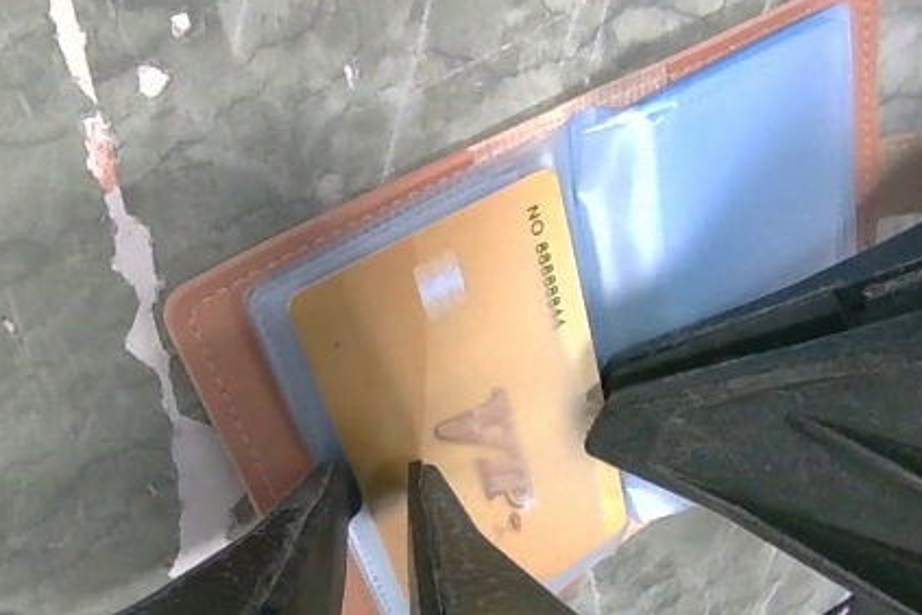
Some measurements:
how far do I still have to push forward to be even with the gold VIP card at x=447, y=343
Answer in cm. 1.9
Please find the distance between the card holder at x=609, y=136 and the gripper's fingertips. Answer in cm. 7.3
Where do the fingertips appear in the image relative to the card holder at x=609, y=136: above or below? below
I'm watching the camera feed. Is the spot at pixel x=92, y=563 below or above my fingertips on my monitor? below
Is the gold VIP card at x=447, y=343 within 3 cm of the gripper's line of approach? yes
